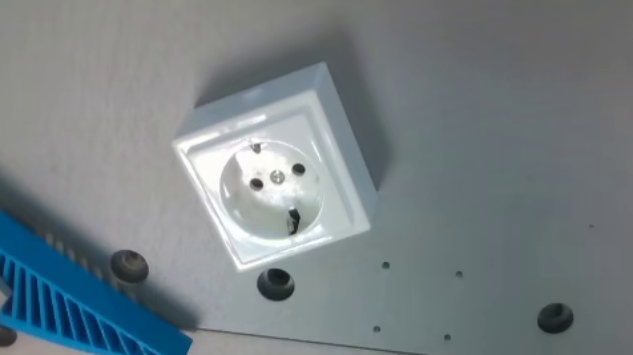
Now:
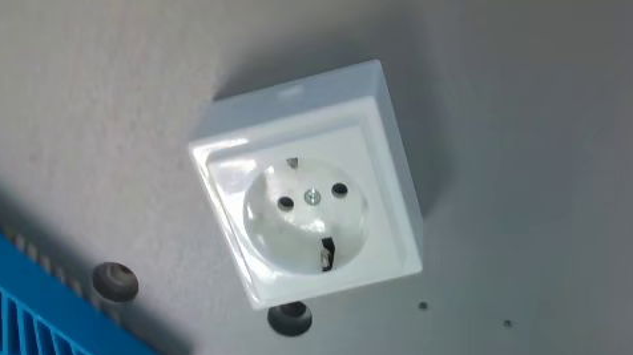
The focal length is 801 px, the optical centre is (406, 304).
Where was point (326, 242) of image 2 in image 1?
[292, 213]
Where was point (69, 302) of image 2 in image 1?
[93, 284]
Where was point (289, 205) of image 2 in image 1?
[259, 185]
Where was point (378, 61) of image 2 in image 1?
[324, 63]
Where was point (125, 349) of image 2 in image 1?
[142, 320]
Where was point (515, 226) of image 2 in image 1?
[453, 190]
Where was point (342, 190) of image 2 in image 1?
[301, 169]
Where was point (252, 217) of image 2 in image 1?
[228, 196]
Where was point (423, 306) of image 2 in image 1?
[386, 265]
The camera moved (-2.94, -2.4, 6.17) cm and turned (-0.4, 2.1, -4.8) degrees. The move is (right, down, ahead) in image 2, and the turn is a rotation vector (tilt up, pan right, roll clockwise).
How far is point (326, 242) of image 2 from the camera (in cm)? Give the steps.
Match in image 1: (292, 213)
Lens distortion: small
Corrected for the turn = (292, 213) rotated by (0.4, -2.1, 4.8) degrees = (270, 196)
Parallax in x = 270 - 326 = -56 px
Pixels from centre = 270 - 406 = -136 px
Depth = (focal length × move right - pixels from centre × move ahead) / parallax = (801 × (-2.94) - (-136) × 6.17) / (-56) = (-2354.94 - (-839.12)) / (-56) = -1515.82 / (-56) = 27.1 cm
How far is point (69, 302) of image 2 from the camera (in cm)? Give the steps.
Match in image 1: (93, 284)
Lens distortion: small
Corrected for the turn = (93, 284) rotated by (0.4, -2.1, 4.8) degrees = (62, 250)
Parallax in y = 250 - 302 = -52 px
Pixels from centre = 250 - 304 = -54 px
Depth = (focal length × move down - pixels from centre × move ahead) / parallax = (801 × (-2.4) - (-54) × 6.17) / (-52) = (-1922.4 - (-333.18)) / (-52) = -1589.22 / (-52) = 30.6 cm
